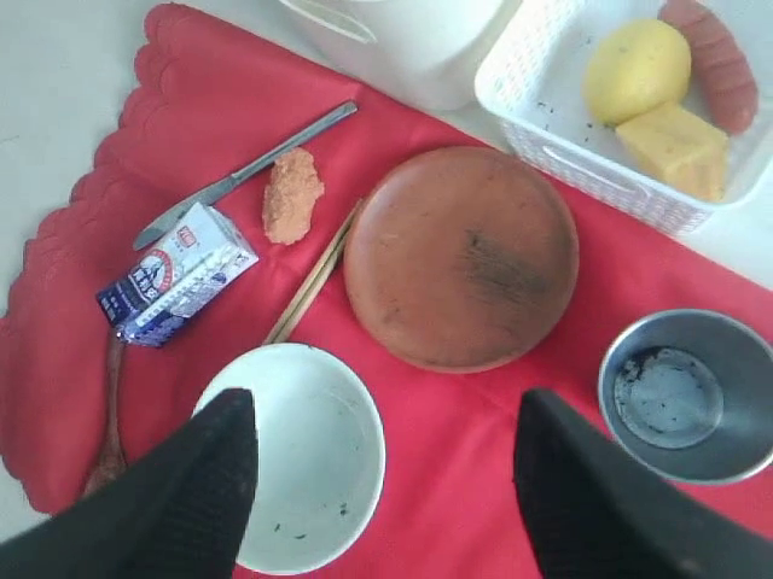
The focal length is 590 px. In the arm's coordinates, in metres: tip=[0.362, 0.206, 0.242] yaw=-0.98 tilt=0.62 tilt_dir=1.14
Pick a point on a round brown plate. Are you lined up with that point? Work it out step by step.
Round brown plate: at (460, 256)
Going straight down, the gripper lands at: (522, 388)
Gap right in the picture ~ -0.039 m
Gap up in the picture ~ 0.082 m
Picture right, in the arm's axes = (cos(yaw), sin(yaw)) = (cos(-0.98), sin(-0.98)) = (0.557, -0.830)
Picture up, in the arm's axes = (-sin(yaw), cos(yaw)) = (0.830, 0.557)
Move = gap right * picture right + gap up * picture up = -0.039 * (0.557, -0.830) + 0.082 * (0.830, 0.557) = (0.046, 0.078) m
New position = tip + move = (0.362, 0.206) + (0.046, 0.078) = (0.408, 0.284) m
Distance to move = sqrt(0.046**2 + 0.078**2) = 0.091 m
Lined up (within 0.02 m)? 0.091 >= 0.02, so no
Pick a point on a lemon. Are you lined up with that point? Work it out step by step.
Lemon: at (637, 72)
Going straight down, the gripper lands at: (522, 388)
Gap right in the picture ~ 0.067 m
Gap up in the picture ~ 0.173 m
Picture right, in the arm's axes = (cos(yaw), sin(yaw)) = (cos(-0.98), sin(-0.98)) = (0.557, -0.830)
Picture up, in the arm's axes = (-sin(yaw), cos(yaw)) = (0.830, 0.557)
Move = gap right * picture right + gap up * picture up = 0.067 * (0.557, -0.830) + 0.173 * (0.830, 0.557) = (0.181, 0.041) m
New position = tip + move = (0.362, 0.206) + (0.181, 0.041) = (0.543, 0.247) m
Distance to move = sqrt(0.181**2 + 0.041**2) = 0.186 m
Lined up (within 0.02 m)? 0.186 >= 0.02, so no
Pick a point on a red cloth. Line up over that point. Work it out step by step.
Red cloth: at (221, 95)
Going straight down, the gripper lands at: (522, 388)
Gap right in the picture ~ -0.231 m
Gap up in the picture ~ 0.219 m
Picture right, in the arm's axes = (cos(yaw), sin(yaw)) = (cos(-0.98), sin(-0.98)) = (0.557, -0.830)
Picture up, in the arm's axes = (-sin(yaw), cos(yaw)) = (0.830, 0.557)
Move = gap right * picture right + gap up * picture up = -0.231 * (0.557, -0.830) + 0.219 * (0.830, 0.557) = (0.053, 0.314) m
New position = tip + move = (0.362, 0.206) + (0.053, 0.314) = (0.415, 0.520) m
Distance to move = sqrt(0.053**2 + 0.314**2) = 0.318 m
Lined up before moving (within 0.02 m)? 0.318 >= 0.02, so no
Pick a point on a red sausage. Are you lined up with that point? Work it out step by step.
Red sausage: at (720, 65)
Going straight down, the gripper lands at: (522, 388)
Gap right in the picture ~ 0.113 m
Gap up in the picture ~ 0.184 m
Picture right, in the arm's axes = (cos(yaw), sin(yaw)) = (cos(-0.98), sin(-0.98)) = (0.557, -0.830)
Picture up, in the arm's axes = (-sin(yaw), cos(yaw)) = (0.830, 0.557)
Move = gap right * picture right + gap up * picture up = 0.113 * (0.557, -0.830) + 0.184 * (0.830, 0.557) = (0.216, 0.009) m
New position = tip + move = (0.362, 0.206) + (0.216, 0.009) = (0.578, 0.215) m
Distance to move = sqrt(0.216**2 + 0.009**2) = 0.216 m
Lined up (within 0.02 m)? 0.216 >= 0.02, so no
